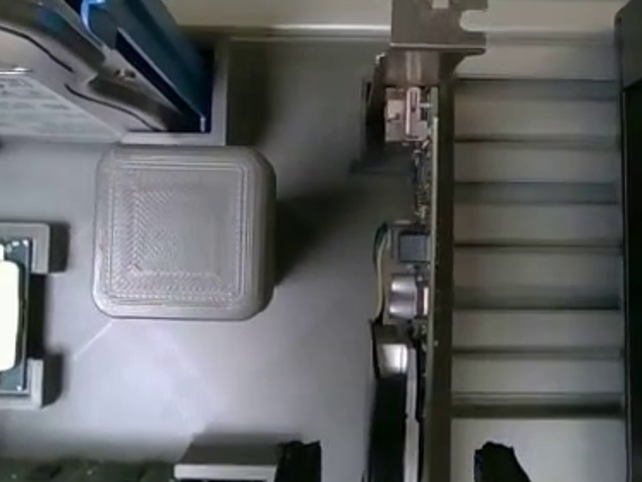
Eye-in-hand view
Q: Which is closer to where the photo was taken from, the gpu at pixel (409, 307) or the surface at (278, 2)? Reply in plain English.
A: Looking at the gpu at pixel (409, 307) and the surface at (278, 2), what sits nearer the lens is the gpu at pixel (409, 307).
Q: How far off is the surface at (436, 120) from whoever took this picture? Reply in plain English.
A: In camera coordinates, the surface at (436, 120) has a depth of 0.168 m.
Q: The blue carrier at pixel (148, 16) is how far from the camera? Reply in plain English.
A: From the viewpoint of this photo, the blue carrier at pixel (148, 16) is 0.154 m away.
